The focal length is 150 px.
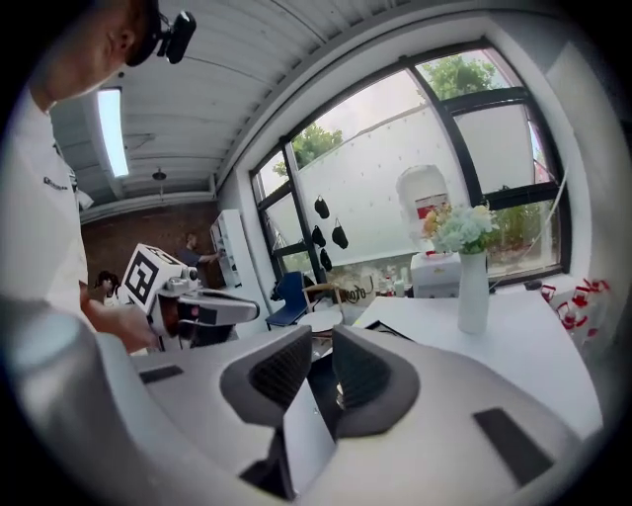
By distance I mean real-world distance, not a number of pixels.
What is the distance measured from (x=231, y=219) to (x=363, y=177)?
6.244 feet

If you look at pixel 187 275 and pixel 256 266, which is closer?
pixel 187 275

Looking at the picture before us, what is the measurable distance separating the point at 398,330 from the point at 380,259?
1107 millimetres

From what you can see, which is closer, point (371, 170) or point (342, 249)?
point (371, 170)

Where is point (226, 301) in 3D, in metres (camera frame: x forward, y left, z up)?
(0.175, 0.126, -0.070)

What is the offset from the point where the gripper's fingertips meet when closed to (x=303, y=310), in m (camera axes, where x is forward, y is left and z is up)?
(1.475, 0.174, -0.624)

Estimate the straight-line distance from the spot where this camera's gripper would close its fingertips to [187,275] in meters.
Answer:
0.208

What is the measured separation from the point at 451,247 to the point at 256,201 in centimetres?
263.9

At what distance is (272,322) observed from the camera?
1446 mm

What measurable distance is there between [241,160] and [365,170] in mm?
1900

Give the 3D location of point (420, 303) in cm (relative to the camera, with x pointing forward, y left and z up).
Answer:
(52.9, -41.7, -22.3)

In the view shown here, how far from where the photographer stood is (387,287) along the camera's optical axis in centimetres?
130.1

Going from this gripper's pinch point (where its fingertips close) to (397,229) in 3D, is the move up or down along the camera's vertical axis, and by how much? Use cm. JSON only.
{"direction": "up", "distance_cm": 24.4}

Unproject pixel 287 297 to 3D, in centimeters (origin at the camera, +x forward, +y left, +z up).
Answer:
(176.6, 39.7, -59.2)

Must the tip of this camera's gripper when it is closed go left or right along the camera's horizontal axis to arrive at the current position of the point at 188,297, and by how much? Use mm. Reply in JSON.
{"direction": "left", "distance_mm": 161}

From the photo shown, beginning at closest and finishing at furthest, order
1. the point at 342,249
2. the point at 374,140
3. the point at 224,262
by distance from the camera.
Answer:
the point at 374,140 < the point at 342,249 < the point at 224,262

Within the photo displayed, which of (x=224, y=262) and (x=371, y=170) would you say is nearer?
(x=371, y=170)

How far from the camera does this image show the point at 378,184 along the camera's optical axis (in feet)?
4.224

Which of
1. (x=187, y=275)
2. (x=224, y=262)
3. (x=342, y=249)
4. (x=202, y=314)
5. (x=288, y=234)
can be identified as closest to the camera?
(x=202, y=314)

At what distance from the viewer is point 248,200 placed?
2.264 meters

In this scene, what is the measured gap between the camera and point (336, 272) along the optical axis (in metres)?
1.805

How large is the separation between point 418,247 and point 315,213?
4.145 ft

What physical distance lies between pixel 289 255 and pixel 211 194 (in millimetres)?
2014

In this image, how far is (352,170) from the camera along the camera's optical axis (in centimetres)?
140.0

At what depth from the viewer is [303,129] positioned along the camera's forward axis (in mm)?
1590

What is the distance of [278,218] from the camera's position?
2.239 m

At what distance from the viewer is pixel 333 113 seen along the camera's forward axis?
52.18 inches
